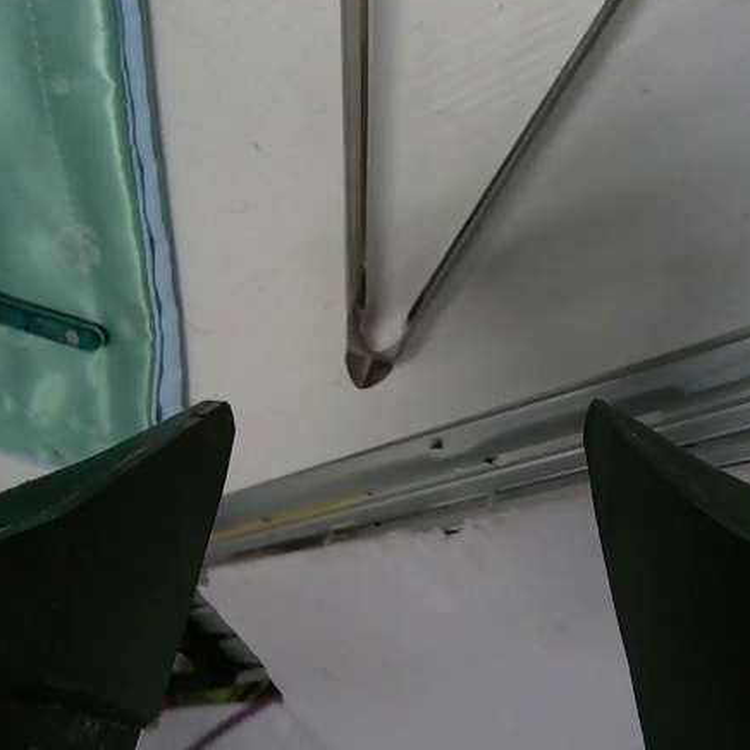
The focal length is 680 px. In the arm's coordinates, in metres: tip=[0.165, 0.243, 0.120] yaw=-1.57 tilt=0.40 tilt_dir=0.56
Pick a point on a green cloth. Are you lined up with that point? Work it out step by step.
Green cloth: pixel (26, 169)
Going straight down, the gripper lands at: (487, 240)
Offset right in the picture ≈ -0.175 m
Offset up in the picture ≈ 0.016 m
Picture right, in the arm's axes = (cos(yaw), sin(yaw)) = (cos(-1.57), sin(-1.57)) = (0.001, -1.000)
Picture up, in the arm's axes = (-sin(yaw), cos(yaw)) = (1.000, 0.001)
Move = offset right * picture right + offset up * picture up = -0.175 * (0.001, -1.000) + 0.016 * (1.000, 0.001) = (0.016, 0.175) m
New position = tip + move = (0.165, 0.243) + (0.016, 0.175) = (0.181, 0.418) m
Length of the move = sqrt(0.016^2 + 0.175^2) = 0.176 m
Lined up (within 0.02 m)? 0.176 >= 0.02, so no
